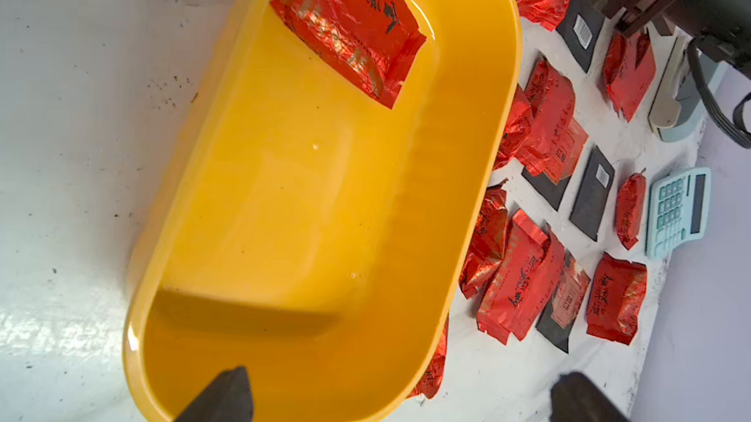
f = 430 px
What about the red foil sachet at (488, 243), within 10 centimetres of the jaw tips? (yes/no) No.
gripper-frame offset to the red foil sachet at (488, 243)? 6.2 centimetres to the right, 12.1 centimetres down, 20.3 centimetres forward.
